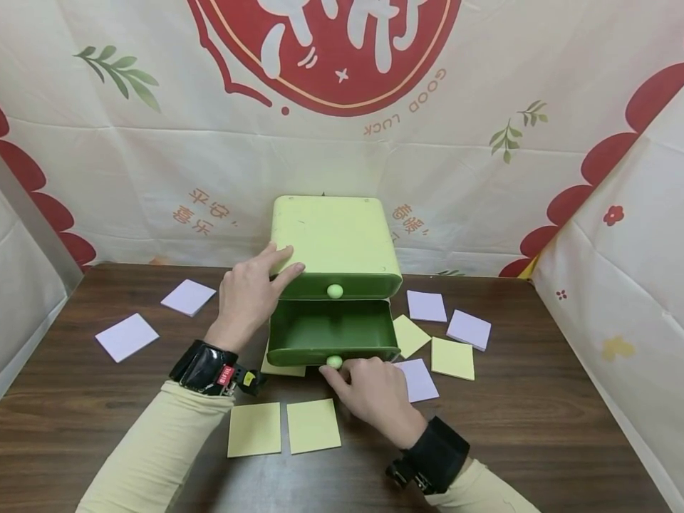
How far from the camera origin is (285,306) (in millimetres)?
586

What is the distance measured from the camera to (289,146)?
1.732 feet

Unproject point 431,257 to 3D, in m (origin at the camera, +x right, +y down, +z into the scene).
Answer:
(0.198, 0.003, 0.755)

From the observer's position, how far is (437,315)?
0.70 metres

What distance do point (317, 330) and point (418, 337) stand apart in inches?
8.40

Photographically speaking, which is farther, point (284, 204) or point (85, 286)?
point (85, 286)

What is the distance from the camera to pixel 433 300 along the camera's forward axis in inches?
28.92

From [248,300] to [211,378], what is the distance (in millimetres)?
101

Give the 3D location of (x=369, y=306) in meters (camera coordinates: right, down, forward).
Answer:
(0.048, 0.099, 0.609)

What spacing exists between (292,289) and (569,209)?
0.56 metres

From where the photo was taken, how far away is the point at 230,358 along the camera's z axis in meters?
0.38

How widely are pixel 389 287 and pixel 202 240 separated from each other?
0.40 metres

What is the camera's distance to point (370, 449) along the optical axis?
510mm

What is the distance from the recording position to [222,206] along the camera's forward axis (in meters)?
0.61

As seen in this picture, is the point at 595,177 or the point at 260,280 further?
the point at 595,177

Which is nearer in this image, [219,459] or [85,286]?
[219,459]

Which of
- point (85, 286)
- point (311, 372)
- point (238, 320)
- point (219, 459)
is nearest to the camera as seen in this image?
point (238, 320)

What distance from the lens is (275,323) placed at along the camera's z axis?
0.57 metres

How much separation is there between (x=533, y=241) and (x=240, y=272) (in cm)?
62.8

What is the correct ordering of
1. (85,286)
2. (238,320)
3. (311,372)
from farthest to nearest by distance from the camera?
(85,286)
(311,372)
(238,320)

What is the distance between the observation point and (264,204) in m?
0.62

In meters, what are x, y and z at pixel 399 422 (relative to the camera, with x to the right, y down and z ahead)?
(0.067, 0.215, 0.399)

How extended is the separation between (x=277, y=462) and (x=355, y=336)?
0.23 metres
